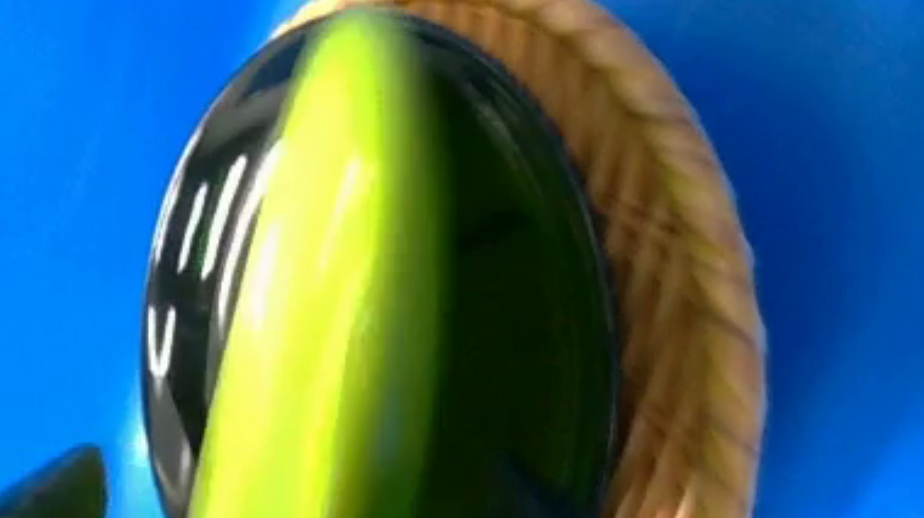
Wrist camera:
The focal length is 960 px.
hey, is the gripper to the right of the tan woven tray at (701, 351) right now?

nope

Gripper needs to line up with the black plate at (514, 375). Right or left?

right

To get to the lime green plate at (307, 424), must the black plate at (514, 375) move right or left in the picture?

left

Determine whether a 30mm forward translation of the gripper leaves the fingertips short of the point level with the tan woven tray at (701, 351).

nope

